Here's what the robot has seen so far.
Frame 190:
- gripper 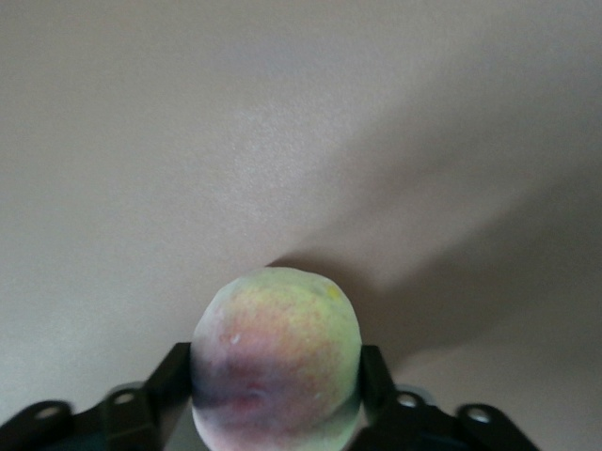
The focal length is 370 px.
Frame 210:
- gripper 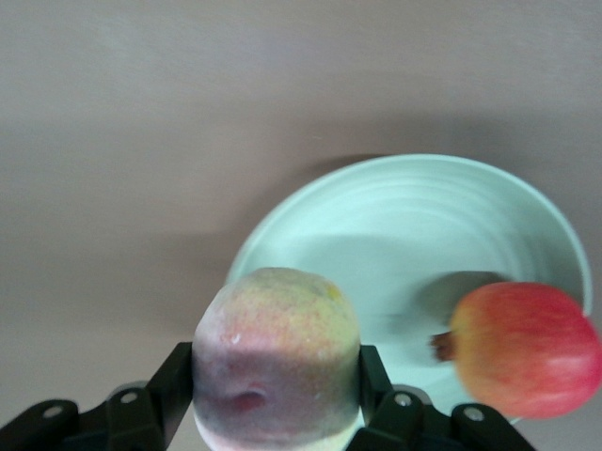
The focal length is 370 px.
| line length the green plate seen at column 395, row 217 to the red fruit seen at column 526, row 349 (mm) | 97 |
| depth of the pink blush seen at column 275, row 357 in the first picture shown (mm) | 130 |
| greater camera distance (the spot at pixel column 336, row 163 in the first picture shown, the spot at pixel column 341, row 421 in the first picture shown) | spot at pixel column 336, row 163 in the first picture shown |
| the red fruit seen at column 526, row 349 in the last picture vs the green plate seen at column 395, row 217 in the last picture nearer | red fruit |
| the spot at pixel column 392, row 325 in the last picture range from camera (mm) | 249 |
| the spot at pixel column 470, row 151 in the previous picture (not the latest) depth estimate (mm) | 151 |
